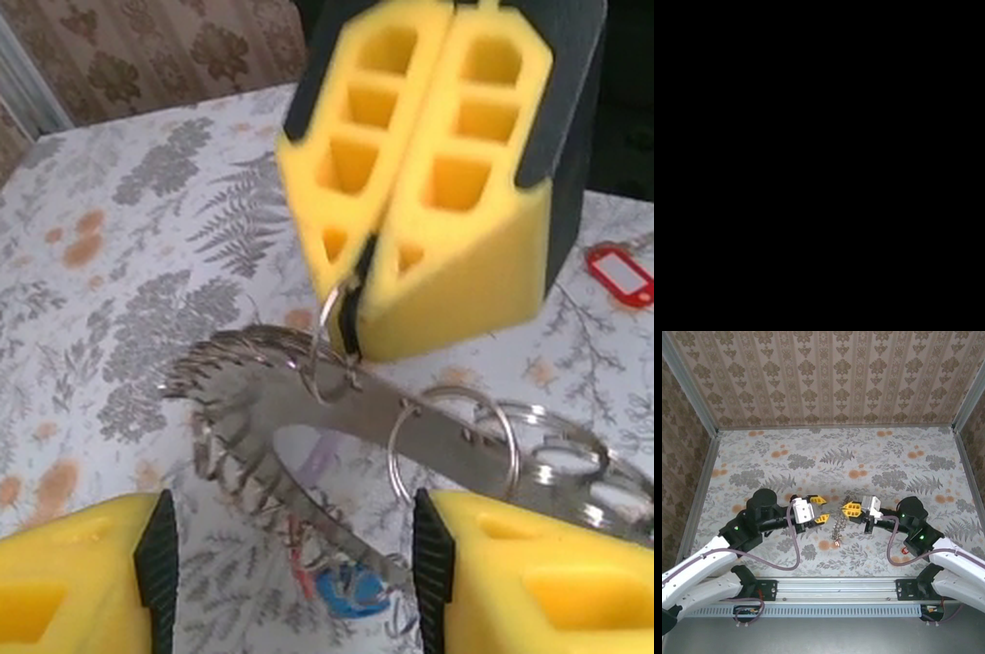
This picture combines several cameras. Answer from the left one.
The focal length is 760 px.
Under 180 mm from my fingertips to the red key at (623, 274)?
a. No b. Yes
a

